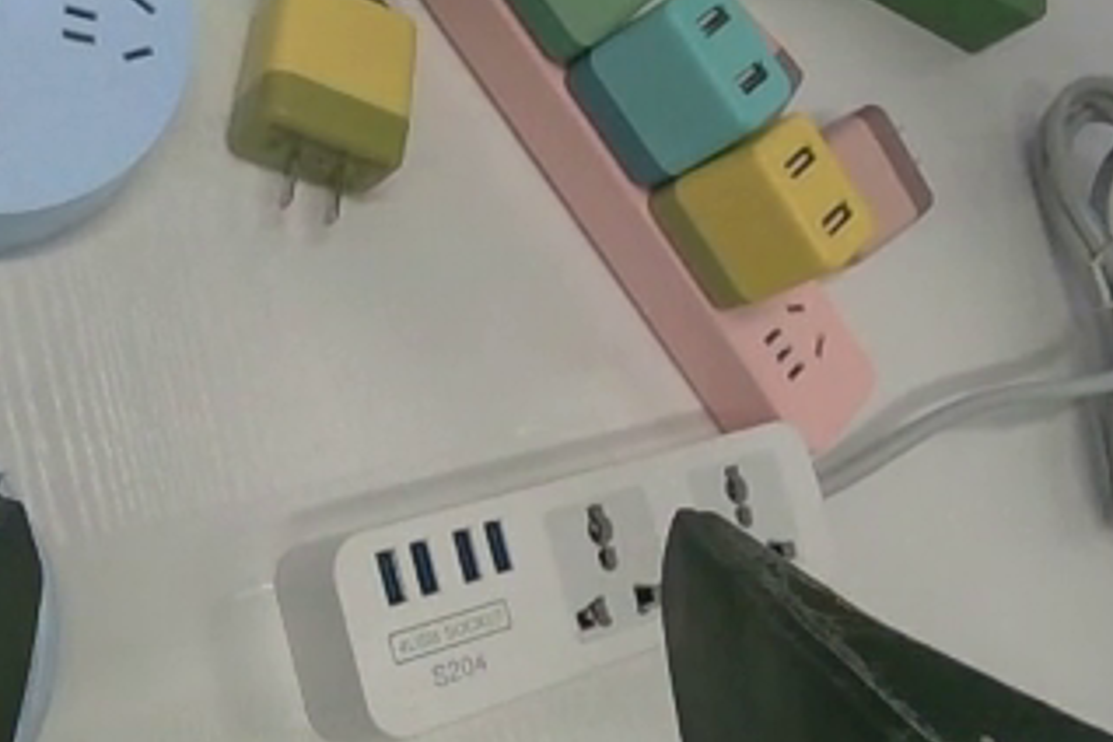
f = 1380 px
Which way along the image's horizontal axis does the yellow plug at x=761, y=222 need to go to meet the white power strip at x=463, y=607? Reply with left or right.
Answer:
left
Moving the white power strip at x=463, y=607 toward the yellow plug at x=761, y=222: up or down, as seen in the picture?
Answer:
up
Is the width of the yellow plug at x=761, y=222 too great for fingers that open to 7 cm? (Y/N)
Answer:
N.
